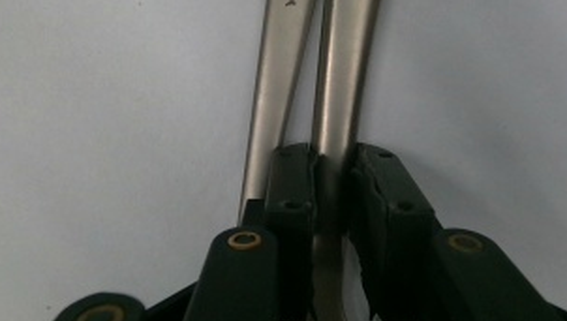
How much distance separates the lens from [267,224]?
7.0 centimetres

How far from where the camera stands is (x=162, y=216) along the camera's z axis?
109 millimetres

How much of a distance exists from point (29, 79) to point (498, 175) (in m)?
0.124

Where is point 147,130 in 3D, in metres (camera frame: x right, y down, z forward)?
(-0.035, -0.008, 0.106)

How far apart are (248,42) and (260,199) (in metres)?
0.041

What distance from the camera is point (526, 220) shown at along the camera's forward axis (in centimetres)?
10.4

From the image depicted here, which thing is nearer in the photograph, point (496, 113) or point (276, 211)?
point (276, 211)

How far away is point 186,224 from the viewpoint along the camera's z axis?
109 mm

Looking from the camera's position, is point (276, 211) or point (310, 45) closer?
point (276, 211)

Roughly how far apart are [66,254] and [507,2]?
132 millimetres

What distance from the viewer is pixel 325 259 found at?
0.089 metres

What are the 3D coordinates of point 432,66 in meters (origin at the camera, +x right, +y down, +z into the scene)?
(0.037, -0.023, 0.100)

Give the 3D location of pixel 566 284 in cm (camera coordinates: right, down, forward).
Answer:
(7.4, 3.3, 10.6)

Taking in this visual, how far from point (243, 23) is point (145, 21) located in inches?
0.98

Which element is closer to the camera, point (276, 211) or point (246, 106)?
point (276, 211)

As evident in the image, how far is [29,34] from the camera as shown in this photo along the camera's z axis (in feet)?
0.343

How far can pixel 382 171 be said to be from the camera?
79 millimetres

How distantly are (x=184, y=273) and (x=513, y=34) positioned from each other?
0.104 metres

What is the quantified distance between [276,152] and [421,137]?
0.038 m

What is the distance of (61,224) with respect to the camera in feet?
0.365

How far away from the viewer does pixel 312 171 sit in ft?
0.270
